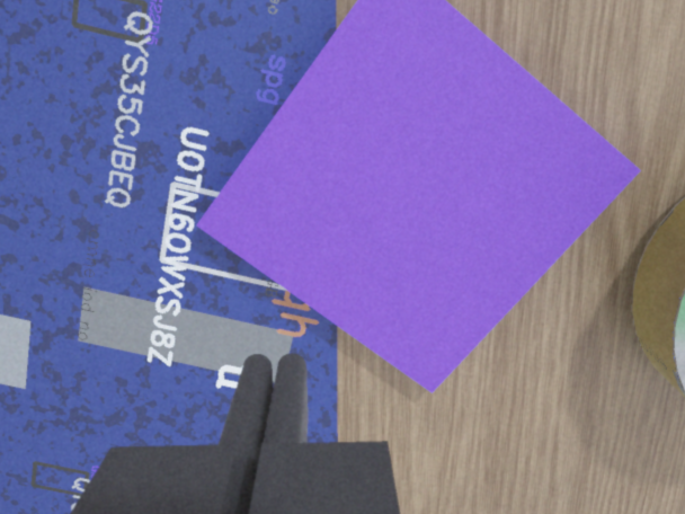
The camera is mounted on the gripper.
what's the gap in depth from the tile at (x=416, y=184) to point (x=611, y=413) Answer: About 1.3 inches.
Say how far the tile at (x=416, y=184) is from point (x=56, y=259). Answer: About 4.6 inches.
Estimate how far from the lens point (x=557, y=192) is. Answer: About 7.1 inches.
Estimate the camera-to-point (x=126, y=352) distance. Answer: About 8.1 inches.
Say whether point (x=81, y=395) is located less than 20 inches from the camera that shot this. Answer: Yes.
